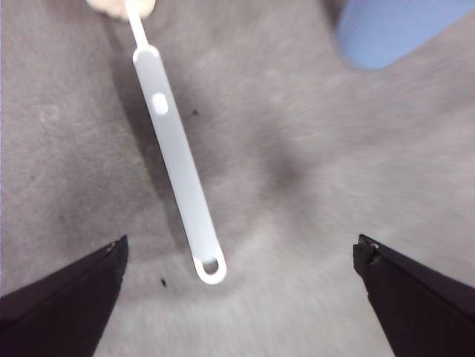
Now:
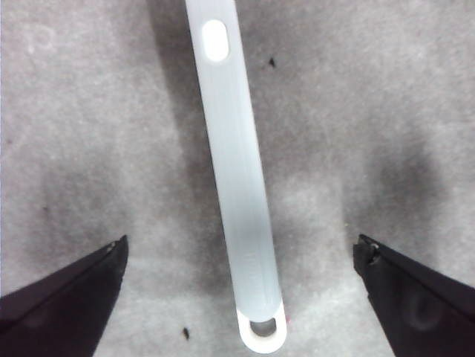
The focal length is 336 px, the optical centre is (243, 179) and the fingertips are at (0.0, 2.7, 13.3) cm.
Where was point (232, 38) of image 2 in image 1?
[170, 101]
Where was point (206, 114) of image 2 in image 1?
[160, 145]
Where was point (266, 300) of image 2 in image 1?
[210, 246]
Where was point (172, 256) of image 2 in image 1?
[148, 235]
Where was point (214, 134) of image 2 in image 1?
[167, 157]
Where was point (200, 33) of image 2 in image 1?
[151, 101]
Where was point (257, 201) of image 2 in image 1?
[197, 192]
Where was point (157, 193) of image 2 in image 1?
[134, 196]
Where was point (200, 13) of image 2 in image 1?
[150, 90]
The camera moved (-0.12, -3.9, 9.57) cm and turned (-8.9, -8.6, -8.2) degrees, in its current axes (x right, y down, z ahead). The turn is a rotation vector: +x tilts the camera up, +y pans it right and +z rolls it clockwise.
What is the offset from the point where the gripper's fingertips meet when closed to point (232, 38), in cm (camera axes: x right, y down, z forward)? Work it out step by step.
Match in image 1: (170, 101)
Lens distortion: small
Without the rotation = (170, 101) rotated by (8.9, 8.6, 8.2) degrees = (235, 39)
Parallax in x = 235 - 232 = 3 px, too small to triangulate
Depth by eye ≈ 13.1 cm
Right of the camera = (x - centre x) × depth / focal length = (232 - 243) × 13.1 / 336 = -0.4 cm
Down from the camera = (y - centre y) × depth / focal length = (38 - 179) × 13.1 / 336 = -5.5 cm
From the fingertips = (right, down, depth) - fingertips = (-0.4, -5.5, 13.1) - (0.0, 2.7, 13.3) = (-0.4, -8.2, -0.2) cm
Between the fingers? no
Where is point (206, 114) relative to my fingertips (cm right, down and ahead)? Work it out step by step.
Match in image 1: (160, 145)
Lens distortion: small
Without the rotation = (160, 145) rotated by (8.9, 8.6, 8.2) degrees = (220, 84)
Parallax in y = 84 - 114 = -30 px
Pixels from centre = 84 - 179 = -95 px
Depth = (focal length × move down - pixels from centre × move ahead) / parallax = (336 × (-3.9) - (-95) × 9.57) / (-30) = (-1310.4 - (-909.15)) / (-30) = -401.25 / (-30) = 13.4 cm
Right of the camera = (x - centre x) × depth / focal length = (206 - 243) × 13.4 / 336 = -1.5 cm
Down from the camera = (y - centre y) × depth / focal length = (114 - 179) × 13.4 / 336 = -2.6 cm
From the fingertips = (right, down, depth) - fingertips = (-1.5, -2.6, 13.4) - (0.0, 2.7, 13.3) = (-1.5, -5.3, 0.1) cm
Between the fingers? no
